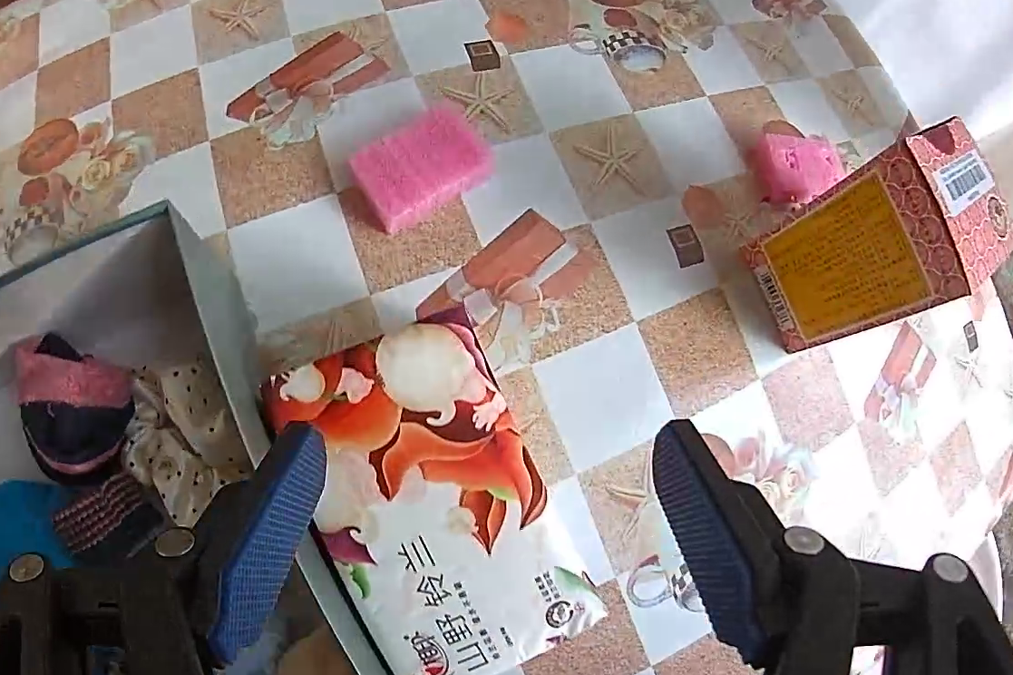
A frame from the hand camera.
1. Find the distance between the pink foam block located at (418,167) and the camera. I need it in m. Digits only.
0.292
2. If you measured the pink foam block located at (418,167) with a tape, what would you get along its longest side, in m? Digits only.
0.070
